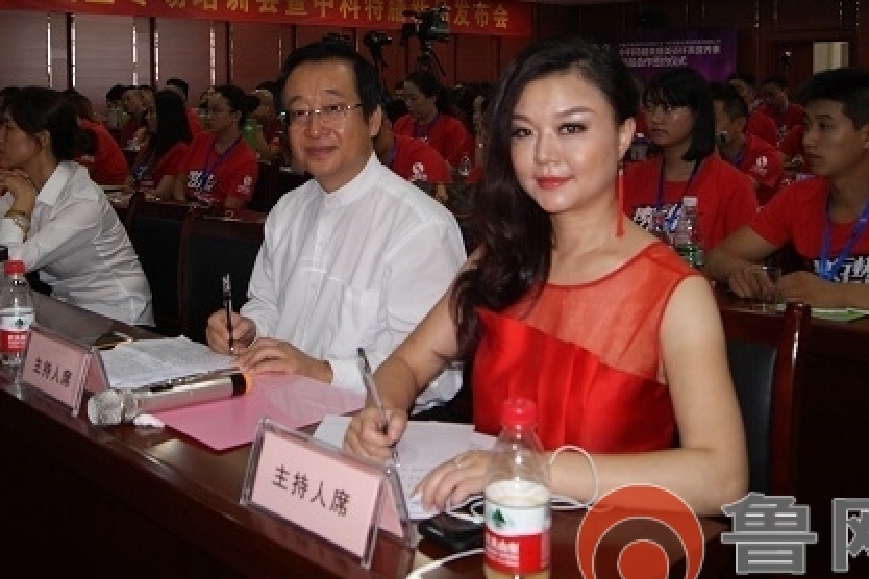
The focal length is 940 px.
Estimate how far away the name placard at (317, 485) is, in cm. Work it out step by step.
Edge pixels: (245, 474), (414, 537)
Physical span ~ 19.9 cm
Span in pixels = sqrt((414 - 245)**2 + (537 - 474)**2) = 180 px
Distance from the camera = focal length * physical span / span in pixels = 940 * 19.9 / 180 = 103.9 cm
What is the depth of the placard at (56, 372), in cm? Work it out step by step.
Edge pixels: (90, 349), (71, 415)
Physical span ~ 10.7 cm
Span in pixels = sqrt((90 - 71)**2 + (415 - 349)**2) = 69 px
Distance from the camera = focal length * physical span / span in pixels = 940 * 10.7 / 69 = 145.8 cm
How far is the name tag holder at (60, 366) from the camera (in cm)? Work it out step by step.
Edge pixels: (90, 349), (72, 415)
Physical span ~ 10.7 cm
Span in pixels = sqrt((90 - 72)**2 + (415 - 349)**2) = 68 px
Distance from the camera = focal length * physical span / span in pixels = 940 * 10.7 / 68 = 147.9 cm
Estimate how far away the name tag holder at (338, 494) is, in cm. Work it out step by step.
Edge pixels: (246, 471), (414, 534)
Physical span ~ 19.8 cm
Span in pixels = sqrt((414 - 246)**2 + (534 - 471)**2) = 179 px
Distance from the camera = focal length * physical span / span in pixels = 940 * 19.8 / 179 = 104.0 cm
